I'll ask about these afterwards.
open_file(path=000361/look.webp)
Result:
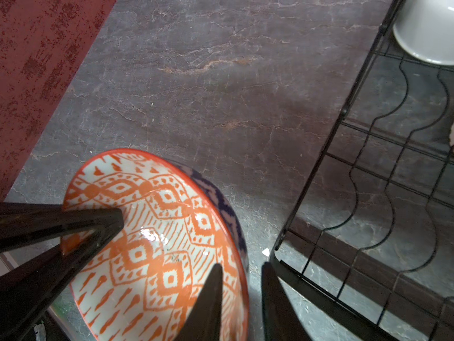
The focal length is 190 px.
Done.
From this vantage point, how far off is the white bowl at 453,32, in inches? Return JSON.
{"result_in": 6.2}
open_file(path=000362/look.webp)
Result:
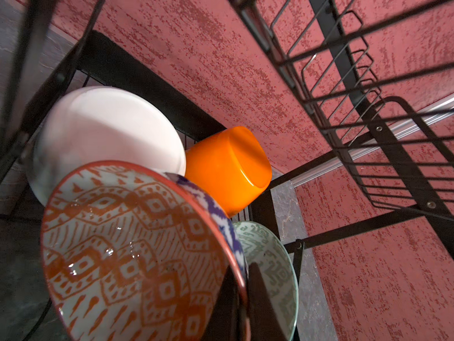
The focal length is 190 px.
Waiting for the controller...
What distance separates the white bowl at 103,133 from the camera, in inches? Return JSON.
{"result_in": 5.6}
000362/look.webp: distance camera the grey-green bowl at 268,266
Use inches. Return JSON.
{"result_in": 8.2}
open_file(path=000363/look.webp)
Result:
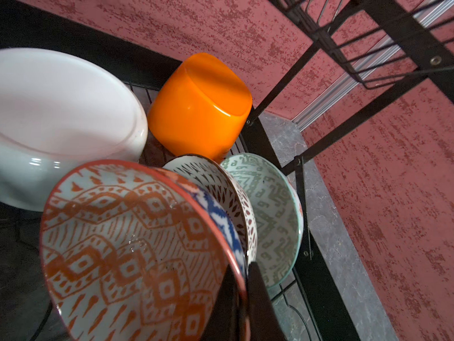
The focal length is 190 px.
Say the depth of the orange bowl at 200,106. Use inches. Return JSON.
{"result_in": 7.1}
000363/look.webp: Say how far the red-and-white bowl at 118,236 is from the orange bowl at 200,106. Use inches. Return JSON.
{"result_in": 4.7}
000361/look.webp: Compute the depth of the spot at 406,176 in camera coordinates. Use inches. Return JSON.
{"result_in": 7.8}
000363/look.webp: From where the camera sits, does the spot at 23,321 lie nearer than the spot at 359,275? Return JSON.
{"result": true}
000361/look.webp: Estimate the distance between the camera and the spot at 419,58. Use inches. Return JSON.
{"result_in": 7.4}
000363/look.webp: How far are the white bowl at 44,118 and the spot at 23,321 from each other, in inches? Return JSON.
{"result_in": 4.9}
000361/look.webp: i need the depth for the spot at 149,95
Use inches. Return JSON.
{"result_in": 13.8}
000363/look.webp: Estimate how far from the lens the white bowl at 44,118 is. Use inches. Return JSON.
{"result_in": 4.8}
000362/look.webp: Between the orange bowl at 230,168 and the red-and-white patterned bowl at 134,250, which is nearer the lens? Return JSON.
{"result": "red-and-white patterned bowl"}
